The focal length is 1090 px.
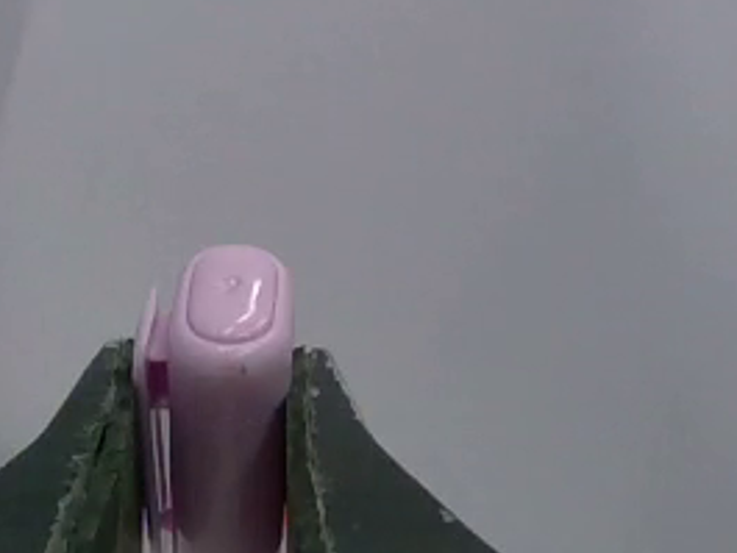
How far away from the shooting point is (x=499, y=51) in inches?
30.32

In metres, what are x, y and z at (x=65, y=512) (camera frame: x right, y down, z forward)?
(-0.025, 0.019, 0.089)

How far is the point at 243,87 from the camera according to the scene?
0.829 meters

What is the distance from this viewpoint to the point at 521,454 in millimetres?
804

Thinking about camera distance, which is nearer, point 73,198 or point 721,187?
point 721,187

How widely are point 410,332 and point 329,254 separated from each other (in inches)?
3.32

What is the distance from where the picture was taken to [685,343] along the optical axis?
0.763 metres

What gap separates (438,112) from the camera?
2.591 ft

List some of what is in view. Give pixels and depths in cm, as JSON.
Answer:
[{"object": "glossy lilac cap", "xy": [226, 415], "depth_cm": 12.0}]

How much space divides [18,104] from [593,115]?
1.538 ft

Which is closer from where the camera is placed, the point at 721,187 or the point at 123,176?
the point at 721,187

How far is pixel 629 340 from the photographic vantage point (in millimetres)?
773

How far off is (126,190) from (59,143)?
0.073 meters

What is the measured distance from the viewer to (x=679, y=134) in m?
0.744

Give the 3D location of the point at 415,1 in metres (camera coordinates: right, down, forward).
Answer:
(0.034, -0.201, 0.782)

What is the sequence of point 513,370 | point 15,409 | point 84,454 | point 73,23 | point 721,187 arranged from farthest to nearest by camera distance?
point 15,409
point 73,23
point 513,370
point 721,187
point 84,454

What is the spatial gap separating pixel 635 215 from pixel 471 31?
0.173 meters

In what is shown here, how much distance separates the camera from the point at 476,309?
80.1 centimetres
